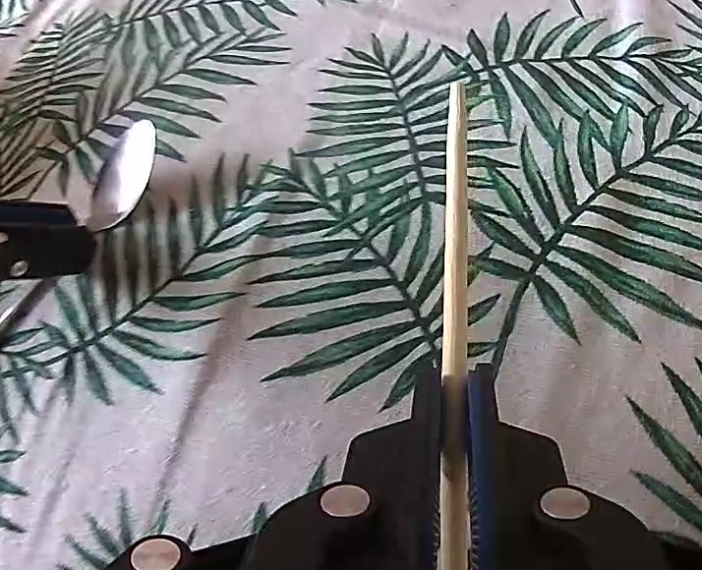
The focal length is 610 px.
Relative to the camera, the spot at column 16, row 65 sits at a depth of 12 in.
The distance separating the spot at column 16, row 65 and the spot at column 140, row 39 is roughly 4 in.
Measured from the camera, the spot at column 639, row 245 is 7 in away.
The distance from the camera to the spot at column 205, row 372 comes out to 7 in.
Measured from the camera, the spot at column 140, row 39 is 11 in away.
